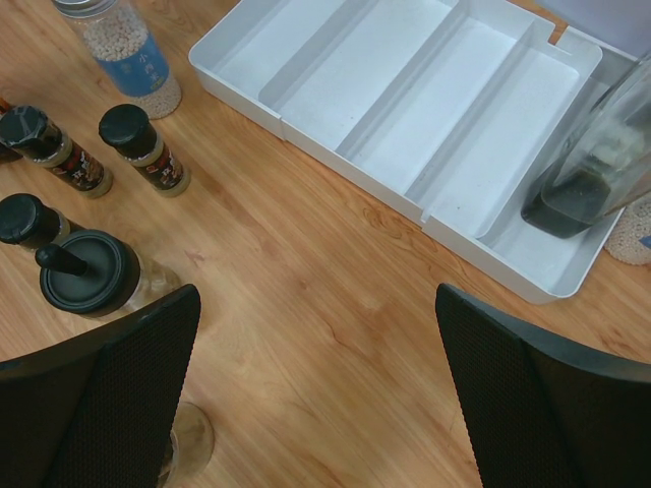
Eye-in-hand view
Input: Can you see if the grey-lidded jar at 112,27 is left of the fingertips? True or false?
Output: True
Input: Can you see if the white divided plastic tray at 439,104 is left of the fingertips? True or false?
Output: False
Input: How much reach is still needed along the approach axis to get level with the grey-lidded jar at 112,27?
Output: Approx. 27.6 cm
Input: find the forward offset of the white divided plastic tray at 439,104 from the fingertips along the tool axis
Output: Approx. 31.3 cm
